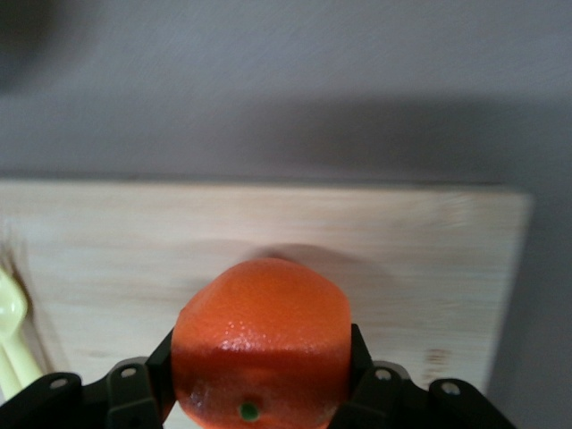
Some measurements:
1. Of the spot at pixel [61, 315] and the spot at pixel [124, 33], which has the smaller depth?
The spot at pixel [124, 33]
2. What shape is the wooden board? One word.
Rectangular
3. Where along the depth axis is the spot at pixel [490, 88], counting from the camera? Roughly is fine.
About 15 cm
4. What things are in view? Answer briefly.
Orange fruit, wooden board, pale green utensils, black gripper
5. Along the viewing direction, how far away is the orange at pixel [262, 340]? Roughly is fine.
About 11 cm
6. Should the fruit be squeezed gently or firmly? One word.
Gently
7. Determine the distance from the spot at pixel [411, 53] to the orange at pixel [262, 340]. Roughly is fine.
About 13 cm
